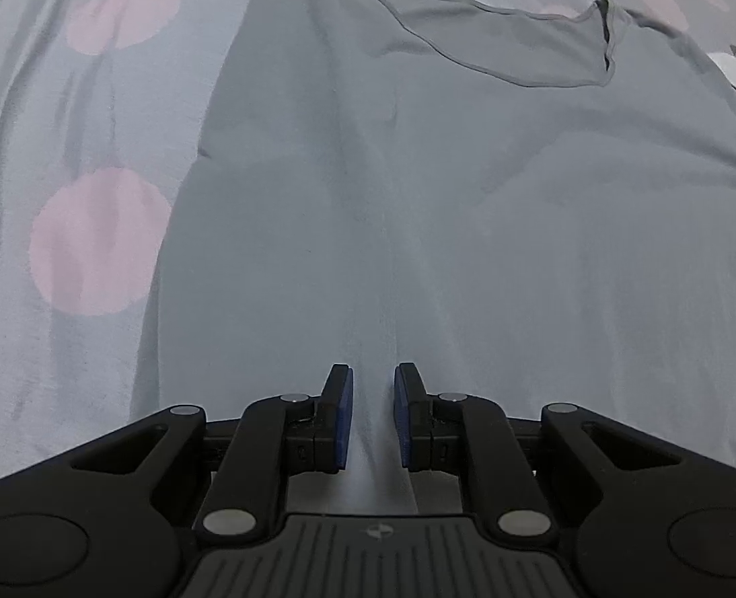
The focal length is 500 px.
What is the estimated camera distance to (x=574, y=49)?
308mm

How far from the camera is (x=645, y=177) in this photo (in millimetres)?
274

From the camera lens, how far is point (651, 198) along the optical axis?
0.270 meters

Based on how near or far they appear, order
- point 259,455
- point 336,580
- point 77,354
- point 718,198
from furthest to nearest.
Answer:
point 718,198 > point 77,354 > point 259,455 > point 336,580

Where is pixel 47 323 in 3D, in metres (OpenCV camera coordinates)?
(-0.135, 0.013, 0.180)

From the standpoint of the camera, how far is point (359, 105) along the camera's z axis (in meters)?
0.236

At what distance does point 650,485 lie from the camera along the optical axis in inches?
2.46

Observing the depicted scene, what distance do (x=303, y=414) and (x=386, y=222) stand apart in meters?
0.123

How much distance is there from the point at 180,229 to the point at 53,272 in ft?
0.207

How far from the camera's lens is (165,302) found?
18.1cm

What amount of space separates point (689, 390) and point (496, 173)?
163 mm

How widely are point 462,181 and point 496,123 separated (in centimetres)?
5.0

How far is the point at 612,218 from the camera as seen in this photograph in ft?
0.842

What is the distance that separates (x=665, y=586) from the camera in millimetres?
44

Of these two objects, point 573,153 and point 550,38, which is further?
point 550,38

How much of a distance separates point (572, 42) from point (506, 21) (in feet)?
0.178

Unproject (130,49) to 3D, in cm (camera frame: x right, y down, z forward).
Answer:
(-13.4, -13.6, 23.1)

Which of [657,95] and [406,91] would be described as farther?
[657,95]

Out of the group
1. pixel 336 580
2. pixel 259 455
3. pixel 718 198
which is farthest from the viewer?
pixel 718 198

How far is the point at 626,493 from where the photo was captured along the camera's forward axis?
6.2 centimetres

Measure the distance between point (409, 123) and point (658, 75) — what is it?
239mm

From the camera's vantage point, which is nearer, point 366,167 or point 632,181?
point 366,167

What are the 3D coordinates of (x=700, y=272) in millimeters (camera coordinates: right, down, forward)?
(205, -12, 260)
